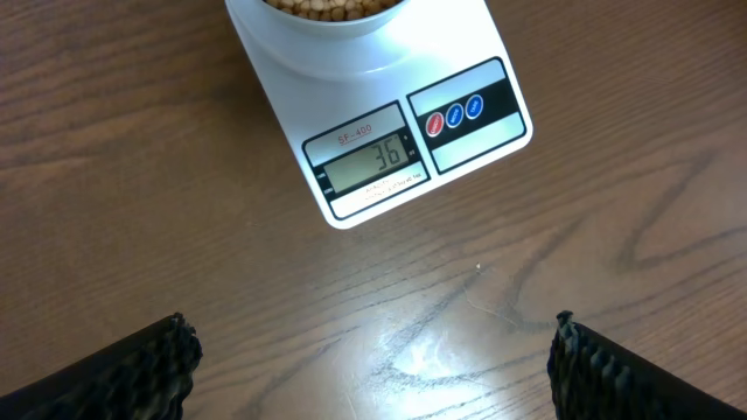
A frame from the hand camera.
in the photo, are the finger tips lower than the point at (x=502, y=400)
no
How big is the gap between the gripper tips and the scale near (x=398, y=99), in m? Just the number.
0.178
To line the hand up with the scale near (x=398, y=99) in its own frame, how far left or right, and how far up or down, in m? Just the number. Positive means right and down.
[0.014, -0.030]
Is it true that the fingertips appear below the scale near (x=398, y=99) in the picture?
yes
